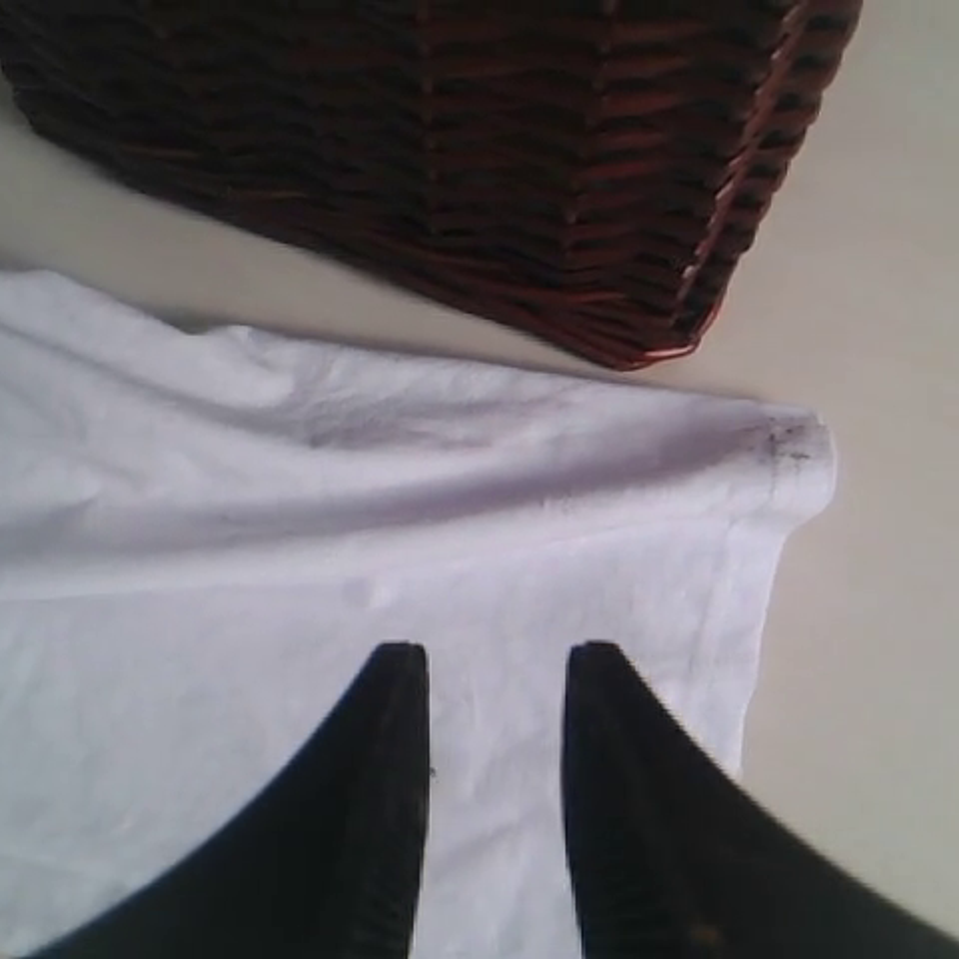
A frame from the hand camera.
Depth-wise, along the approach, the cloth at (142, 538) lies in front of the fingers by two hundred three millimetres.
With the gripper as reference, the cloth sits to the left.
